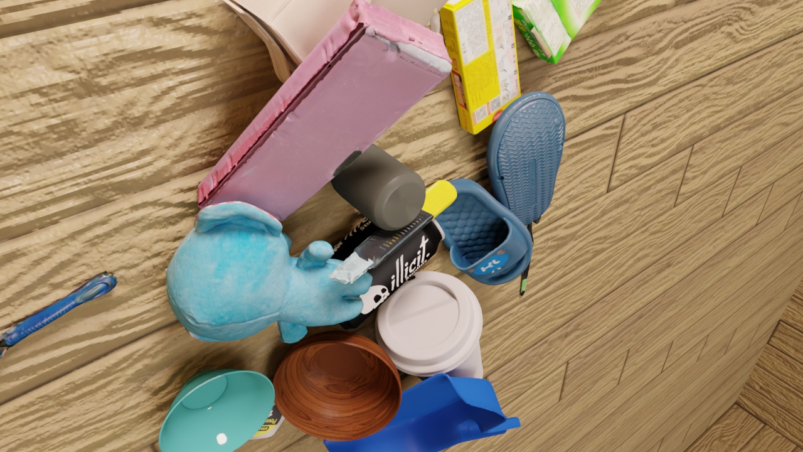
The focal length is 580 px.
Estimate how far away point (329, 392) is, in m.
0.65
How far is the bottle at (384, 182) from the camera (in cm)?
53.9
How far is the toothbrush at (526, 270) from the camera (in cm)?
88.1
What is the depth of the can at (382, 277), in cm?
62.1
